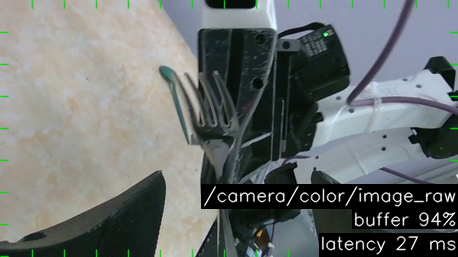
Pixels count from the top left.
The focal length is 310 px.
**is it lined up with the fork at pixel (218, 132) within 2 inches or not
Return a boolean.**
true

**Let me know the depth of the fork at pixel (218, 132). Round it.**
7 inches

